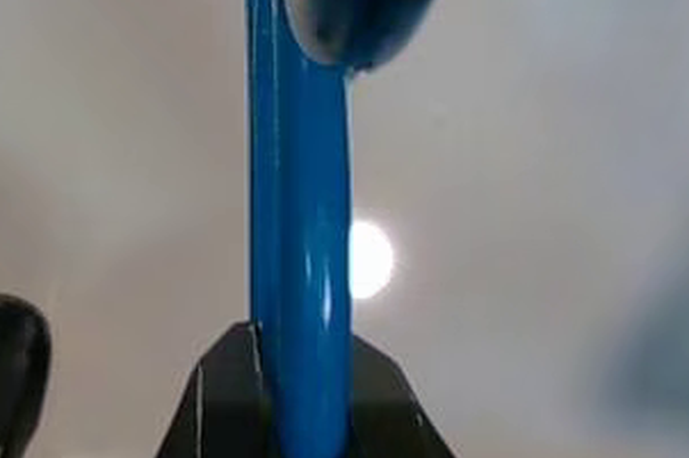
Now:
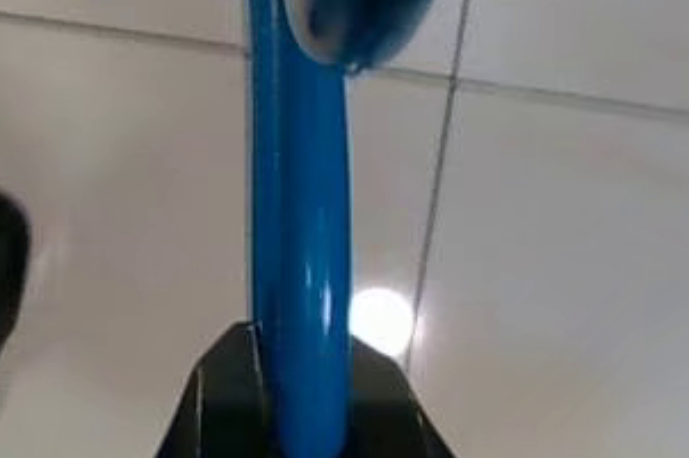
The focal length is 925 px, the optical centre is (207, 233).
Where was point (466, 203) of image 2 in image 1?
out of view
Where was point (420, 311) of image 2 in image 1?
hidden
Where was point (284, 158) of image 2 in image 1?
on the gripper
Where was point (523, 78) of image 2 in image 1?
out of view
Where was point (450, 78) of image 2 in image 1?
out of view
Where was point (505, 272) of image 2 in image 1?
out of view
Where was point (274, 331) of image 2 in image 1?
on the gripper
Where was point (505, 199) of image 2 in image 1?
out of view
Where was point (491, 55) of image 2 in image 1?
out of view
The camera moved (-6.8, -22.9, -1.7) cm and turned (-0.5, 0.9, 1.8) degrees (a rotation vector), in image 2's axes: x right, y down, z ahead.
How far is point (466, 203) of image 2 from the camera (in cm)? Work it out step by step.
In image 1: out of view, so can't triangulate
Depth by eye: about 67.1 cm
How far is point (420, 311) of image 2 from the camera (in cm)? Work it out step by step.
In image 1: hidden, so can't triangulate
Depth by eye: about 66.9 cm
